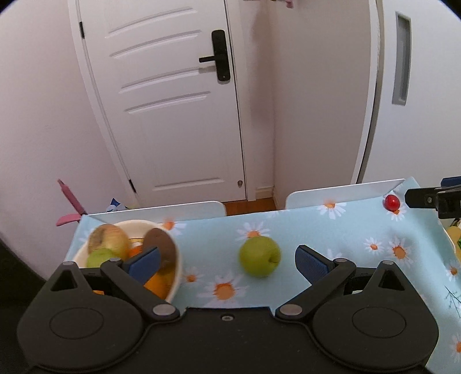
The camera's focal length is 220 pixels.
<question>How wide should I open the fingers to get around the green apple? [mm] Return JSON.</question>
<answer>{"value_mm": 53}</answer>
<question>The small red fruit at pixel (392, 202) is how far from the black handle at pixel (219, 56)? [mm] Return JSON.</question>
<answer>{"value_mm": 951}</answer>
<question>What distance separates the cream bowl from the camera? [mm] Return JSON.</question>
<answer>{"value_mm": 251}</answer>
